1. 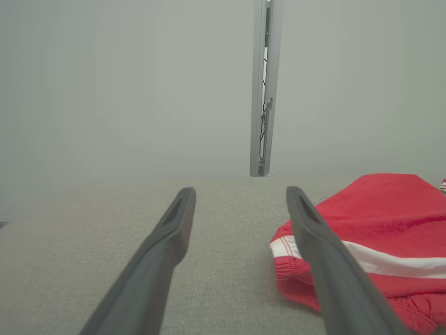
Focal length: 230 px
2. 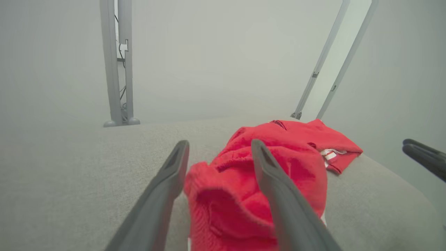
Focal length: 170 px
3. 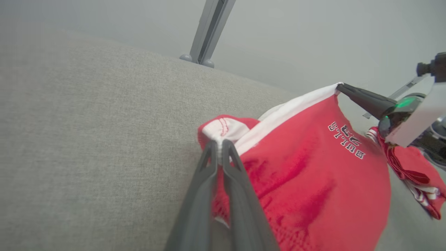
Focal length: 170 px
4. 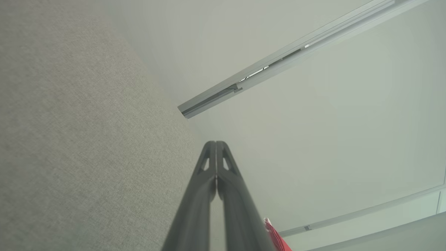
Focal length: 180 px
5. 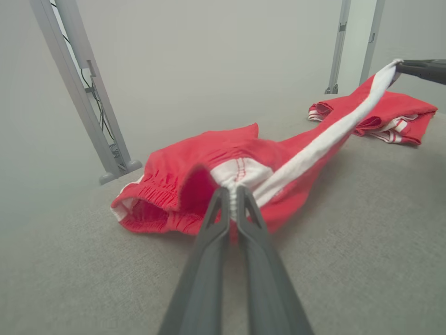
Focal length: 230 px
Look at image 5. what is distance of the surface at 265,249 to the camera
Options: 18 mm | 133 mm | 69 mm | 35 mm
69 mm
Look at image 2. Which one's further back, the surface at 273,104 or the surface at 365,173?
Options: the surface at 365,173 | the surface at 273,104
the surface at 273,104
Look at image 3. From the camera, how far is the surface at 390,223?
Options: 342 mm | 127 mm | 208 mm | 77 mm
208 mm
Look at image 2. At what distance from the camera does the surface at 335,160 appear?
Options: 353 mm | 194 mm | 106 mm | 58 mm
353 mm
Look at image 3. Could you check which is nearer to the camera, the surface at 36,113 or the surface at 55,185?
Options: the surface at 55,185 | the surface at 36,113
the surface at 55,185
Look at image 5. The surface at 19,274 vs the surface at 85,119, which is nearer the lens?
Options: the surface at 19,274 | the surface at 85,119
the surface at 19,274
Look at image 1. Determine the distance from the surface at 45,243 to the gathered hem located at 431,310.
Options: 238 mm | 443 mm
443 mm
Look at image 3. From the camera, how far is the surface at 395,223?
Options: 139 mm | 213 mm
213 mm
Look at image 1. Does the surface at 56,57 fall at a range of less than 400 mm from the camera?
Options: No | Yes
No
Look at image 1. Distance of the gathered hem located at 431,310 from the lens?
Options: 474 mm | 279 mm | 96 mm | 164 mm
164 mm
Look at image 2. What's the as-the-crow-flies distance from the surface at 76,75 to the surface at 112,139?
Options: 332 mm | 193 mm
332 mm
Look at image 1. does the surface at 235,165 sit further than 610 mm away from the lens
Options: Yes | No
Yes
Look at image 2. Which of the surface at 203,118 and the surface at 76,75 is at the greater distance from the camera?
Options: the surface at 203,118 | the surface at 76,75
the surface at 203,118
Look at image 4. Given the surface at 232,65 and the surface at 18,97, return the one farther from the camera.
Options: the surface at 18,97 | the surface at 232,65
the surface at 232,65
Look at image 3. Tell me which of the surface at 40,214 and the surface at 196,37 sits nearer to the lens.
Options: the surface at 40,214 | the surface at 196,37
the surface at 40,214
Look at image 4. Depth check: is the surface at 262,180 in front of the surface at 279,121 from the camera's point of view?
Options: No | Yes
No
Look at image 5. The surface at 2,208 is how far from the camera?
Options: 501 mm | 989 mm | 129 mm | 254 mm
501 mm
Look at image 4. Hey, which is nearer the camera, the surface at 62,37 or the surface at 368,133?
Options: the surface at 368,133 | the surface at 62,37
the surface at 62,37
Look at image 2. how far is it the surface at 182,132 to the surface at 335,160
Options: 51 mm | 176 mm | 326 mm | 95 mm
326 mm
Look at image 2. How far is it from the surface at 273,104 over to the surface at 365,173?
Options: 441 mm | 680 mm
680 mm
